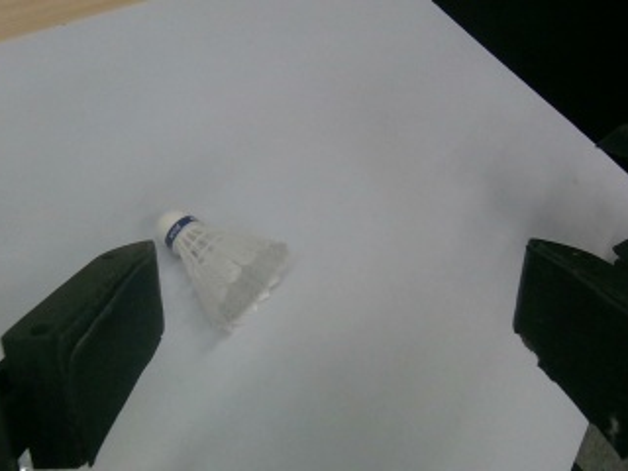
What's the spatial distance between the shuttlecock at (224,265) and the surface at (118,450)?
0.110 metres.
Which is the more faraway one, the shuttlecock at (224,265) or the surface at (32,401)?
The shuttlecock at (224,265).
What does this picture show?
It shows a badminton shuttlecock lying on its side on a plain white surface, with the black fingers of a gripper at the left and right edges.
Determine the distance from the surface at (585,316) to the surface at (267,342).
0.215 metres.
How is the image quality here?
Slightly soft and grainy, with dim, muted lighting.
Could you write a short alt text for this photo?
A white shuttlecock with a blue band lies on a white surface between two dark gripper fingers.
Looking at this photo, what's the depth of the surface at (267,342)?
0.270 metres.
